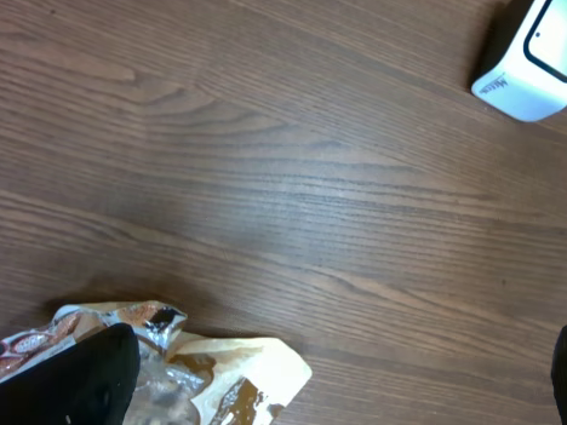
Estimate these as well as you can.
Is the small white barcode scanner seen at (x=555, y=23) positioned to the left or right of the gripper in this frame?
A: left
B: right
Answer: B
Tell me the up/down offset of the small white barcode scanner relative to the end effector's line of sight in the wrist image.
A: down 6.7 centimetres
B: up 6.7 centimetres
Answer: B
how far forward along the gripper's pointing direction is the small white barcode scanner relative to the finger tips
A: 138.0 centimetres
B: 33.2 centimetres
C: 67.7 centimetres
Answer: B
